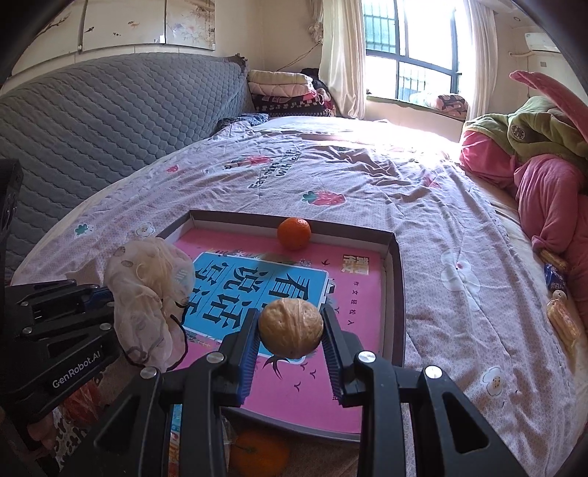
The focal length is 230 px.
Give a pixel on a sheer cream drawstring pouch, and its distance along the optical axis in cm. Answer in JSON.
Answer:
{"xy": [147, 290], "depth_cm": 10.1}

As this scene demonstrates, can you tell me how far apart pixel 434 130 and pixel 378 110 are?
0.725 metres

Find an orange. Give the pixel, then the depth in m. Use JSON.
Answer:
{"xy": [293, 233], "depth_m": 0.262}

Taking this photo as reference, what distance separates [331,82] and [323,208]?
233.8 cm

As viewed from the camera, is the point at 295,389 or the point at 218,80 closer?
the point at 295,389

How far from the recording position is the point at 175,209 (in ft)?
1.206

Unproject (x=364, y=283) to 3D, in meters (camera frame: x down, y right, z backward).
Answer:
(0.028, 0.076, -0.226)

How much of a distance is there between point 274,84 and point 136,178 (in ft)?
4.780

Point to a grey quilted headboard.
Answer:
(92,121)

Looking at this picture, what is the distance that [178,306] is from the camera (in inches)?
4.93

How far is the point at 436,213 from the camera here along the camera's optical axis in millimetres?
339

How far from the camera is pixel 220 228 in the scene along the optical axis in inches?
12.66

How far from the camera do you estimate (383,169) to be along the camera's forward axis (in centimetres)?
49.3

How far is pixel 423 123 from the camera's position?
196.8cm

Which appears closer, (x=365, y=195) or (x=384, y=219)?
(x=384, y=219)

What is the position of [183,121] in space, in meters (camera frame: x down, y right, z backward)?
(-0.675, -0.538, -0.878)

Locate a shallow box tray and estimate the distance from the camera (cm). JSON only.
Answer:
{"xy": [395, 279], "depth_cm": 20.6}

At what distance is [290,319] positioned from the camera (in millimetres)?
100

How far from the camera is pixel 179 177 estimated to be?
49.8cm

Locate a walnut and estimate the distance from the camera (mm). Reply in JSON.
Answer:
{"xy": [290, 328], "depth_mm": 97}

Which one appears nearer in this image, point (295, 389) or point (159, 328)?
point (159, 328)

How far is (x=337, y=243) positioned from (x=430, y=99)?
2990mm
